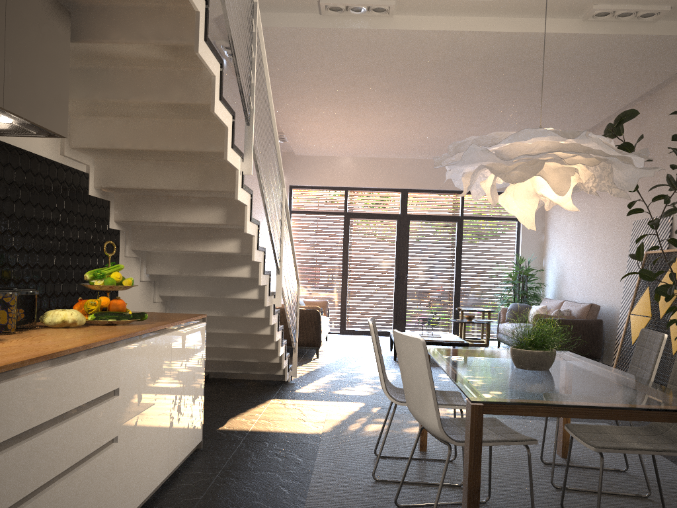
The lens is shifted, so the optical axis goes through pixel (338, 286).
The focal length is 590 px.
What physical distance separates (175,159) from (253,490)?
1.91 m

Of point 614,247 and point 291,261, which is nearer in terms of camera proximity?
point 291,261

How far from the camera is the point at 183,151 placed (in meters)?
3.14

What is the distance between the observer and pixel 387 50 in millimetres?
5814

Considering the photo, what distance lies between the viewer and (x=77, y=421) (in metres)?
2.12

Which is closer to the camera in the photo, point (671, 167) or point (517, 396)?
point (517, 396)

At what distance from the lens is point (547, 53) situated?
18.8ft

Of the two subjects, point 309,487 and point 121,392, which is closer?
point 121,392

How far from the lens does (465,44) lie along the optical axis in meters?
5.59

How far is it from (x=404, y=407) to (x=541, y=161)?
123 inches

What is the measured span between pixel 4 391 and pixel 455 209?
10551 millimetres

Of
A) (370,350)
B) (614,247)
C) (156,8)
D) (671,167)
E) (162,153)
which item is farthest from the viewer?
(370,350)

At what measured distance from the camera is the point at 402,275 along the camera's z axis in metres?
11.5

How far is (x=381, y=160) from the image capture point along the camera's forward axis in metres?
11.4

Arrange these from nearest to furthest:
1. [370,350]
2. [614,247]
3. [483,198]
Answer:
1. [614,247]
2. [370,350]
3. [483,198]

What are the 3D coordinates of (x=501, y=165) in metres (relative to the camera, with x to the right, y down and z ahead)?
(0.81, -0.60, 2.91)

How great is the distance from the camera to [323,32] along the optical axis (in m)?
5.42

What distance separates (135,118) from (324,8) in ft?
8.86

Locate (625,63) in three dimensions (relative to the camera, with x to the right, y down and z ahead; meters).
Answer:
(2.91, -2.25, 5.93)

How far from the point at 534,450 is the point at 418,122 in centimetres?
563

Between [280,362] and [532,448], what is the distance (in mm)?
2588

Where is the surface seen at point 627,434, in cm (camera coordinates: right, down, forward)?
(140, 72, 284)

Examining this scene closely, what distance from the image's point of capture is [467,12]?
5.19 meters
